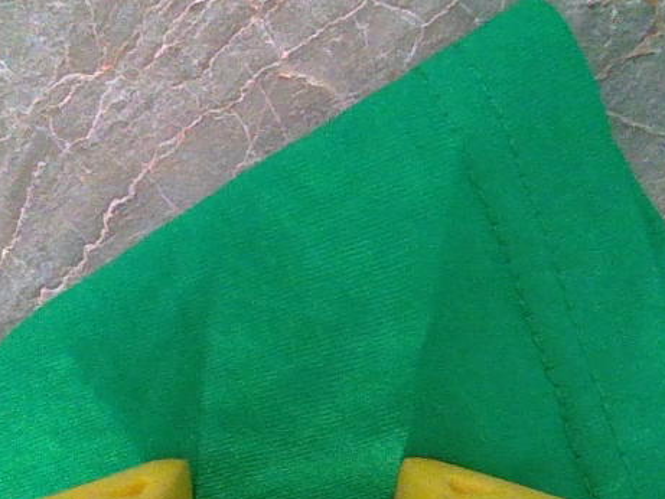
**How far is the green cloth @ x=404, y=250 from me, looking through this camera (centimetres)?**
9.3cm

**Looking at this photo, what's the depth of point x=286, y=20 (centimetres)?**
9.9cm

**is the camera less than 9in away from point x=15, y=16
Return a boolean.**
True

